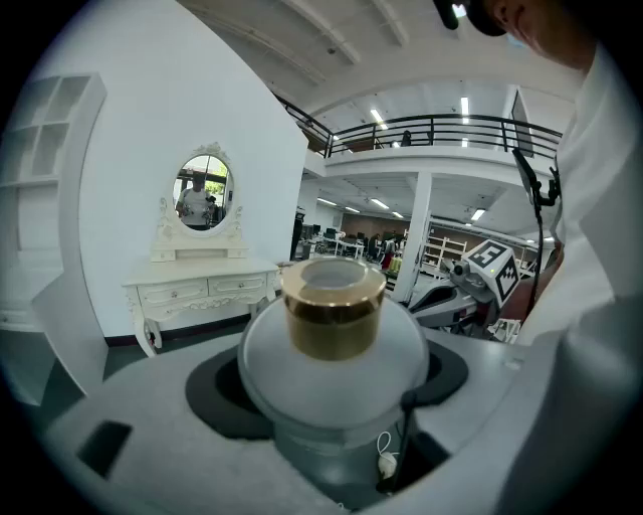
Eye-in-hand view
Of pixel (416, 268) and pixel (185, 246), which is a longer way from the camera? Pixel (416, 268) lies farther out.
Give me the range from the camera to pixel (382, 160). That's 2.87 meters.
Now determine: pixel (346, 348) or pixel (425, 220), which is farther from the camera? pixel (425, 220)
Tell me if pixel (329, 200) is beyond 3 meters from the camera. Yes.
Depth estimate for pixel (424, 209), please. Around 2.38 meters.
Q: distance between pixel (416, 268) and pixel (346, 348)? Best guess: 3.13 meters.
